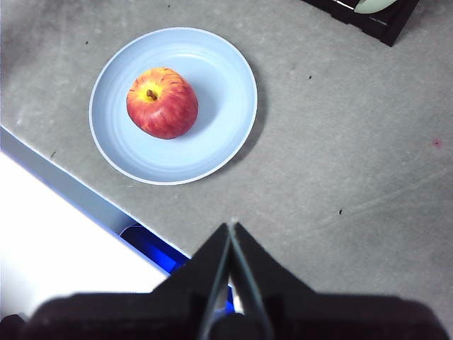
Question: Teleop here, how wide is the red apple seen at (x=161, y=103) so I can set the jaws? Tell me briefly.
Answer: Roughly 3.0 inches.

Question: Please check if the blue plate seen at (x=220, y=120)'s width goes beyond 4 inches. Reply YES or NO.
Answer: YES

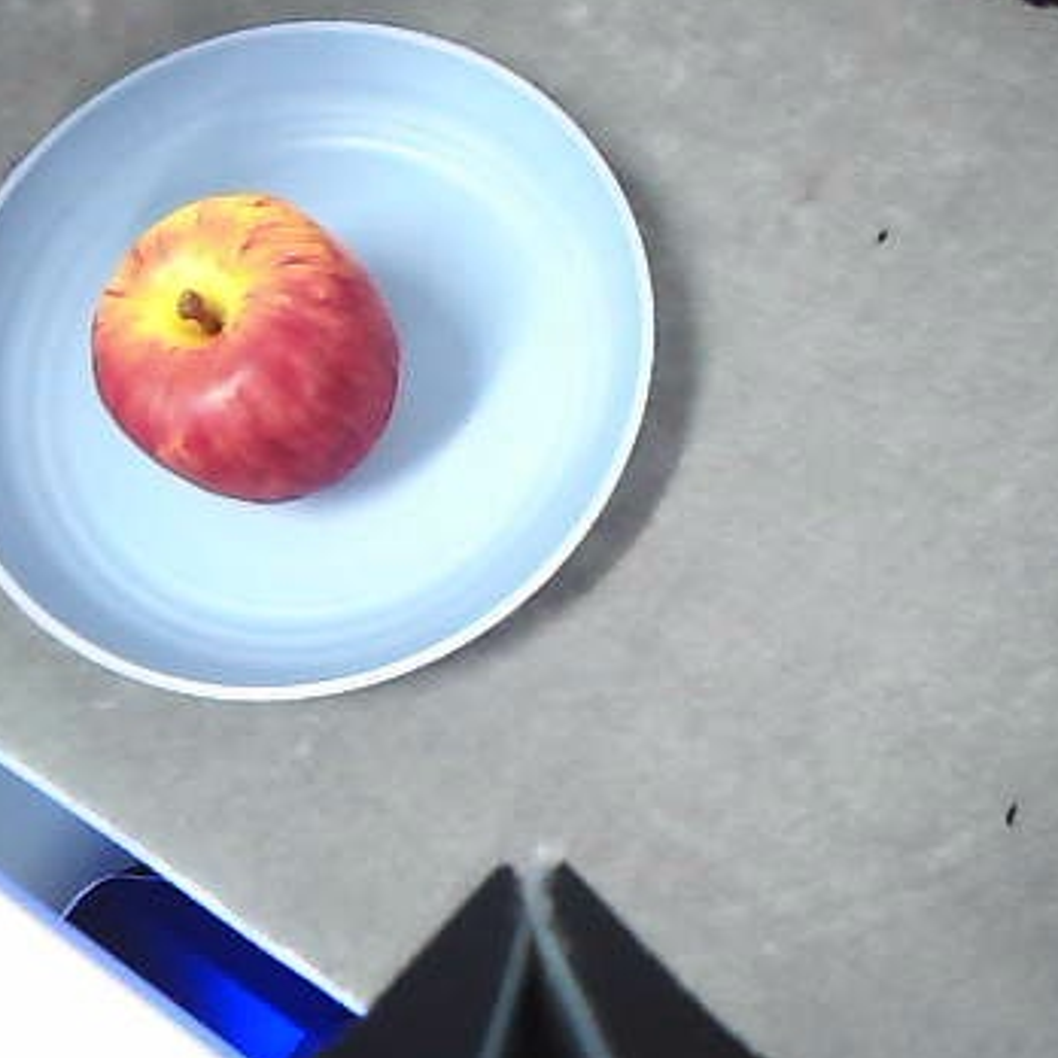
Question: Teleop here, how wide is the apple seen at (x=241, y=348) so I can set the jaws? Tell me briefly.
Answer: Roughly 3.0 inches.

